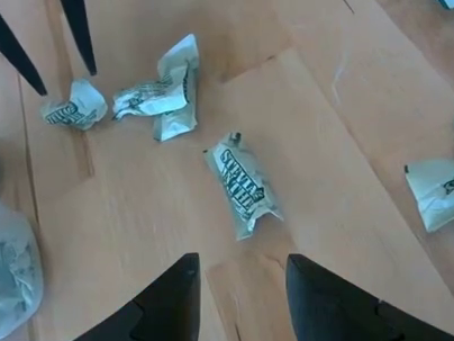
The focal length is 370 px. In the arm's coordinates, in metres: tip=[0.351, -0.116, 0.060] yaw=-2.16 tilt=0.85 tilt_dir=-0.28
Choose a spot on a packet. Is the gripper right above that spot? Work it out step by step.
Packet: pixel (453, 189)
Spot straight below the gripper: (275, 301)
Error right in the picture ≈ 0.072 m
Error up in the picture ≈ 0.034 m
Picture right, in the arm's axes = (cos(yaw), sin(yaw)) = (cos(-2.16), sin(-2.16)) = (-0.556, -0.831)
Picture up, in the arm's axes = (-sin(yaw), cos(yaw)) = (0.831, -0.556)
Move = error right × picture right + error up × picture up = 0.072 × (-0.556, -0.831) + 0.034 × (0.831, -0.556) = (-0.012, -0.079) m
New position = tip + move = (0.351, -0.116) + (-0.012, -0.079) = (0.339, -0.195) m
Length of the move = √((-0.012)² + (-0.079)²) = 0.080 m
Lined up (within 0.02 m)? 0.080 ≥ 0.02, so no
